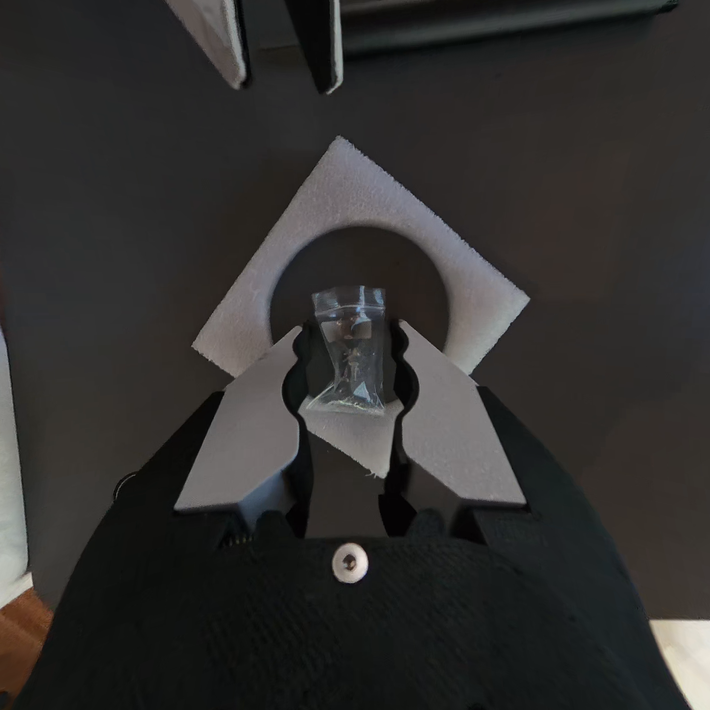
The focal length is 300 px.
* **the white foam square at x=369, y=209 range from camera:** 13.9 cm
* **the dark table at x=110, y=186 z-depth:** 14.0 cm
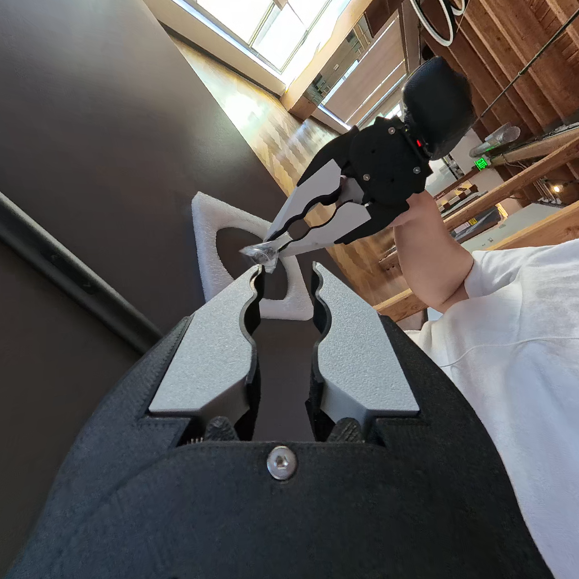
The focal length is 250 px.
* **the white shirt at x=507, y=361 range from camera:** 22.5 cm
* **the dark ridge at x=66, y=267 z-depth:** 12.5 cm
